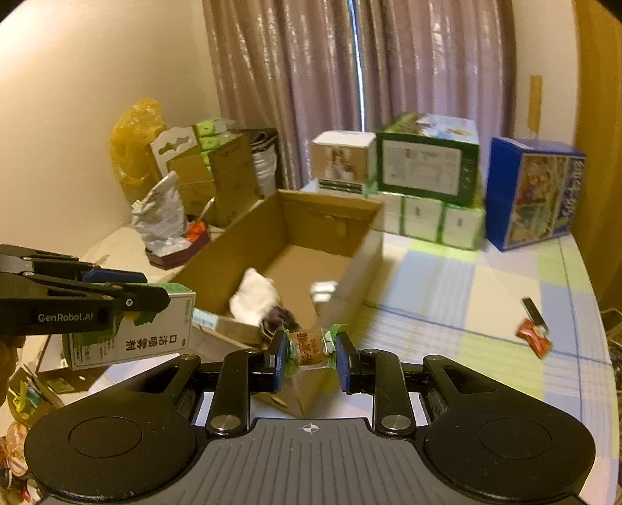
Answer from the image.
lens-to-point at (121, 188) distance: 142.1 centimetres
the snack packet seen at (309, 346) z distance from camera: 13.7 centimetres
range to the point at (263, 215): 52.6 centimetres
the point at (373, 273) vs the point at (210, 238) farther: the point at (210, 238)
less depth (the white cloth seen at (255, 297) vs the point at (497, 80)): the white cloth seen at (255, 297)
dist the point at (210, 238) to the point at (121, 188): 81.1 centimetres
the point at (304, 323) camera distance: 45.1 centimetres
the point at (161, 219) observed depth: 114.8 centimetres
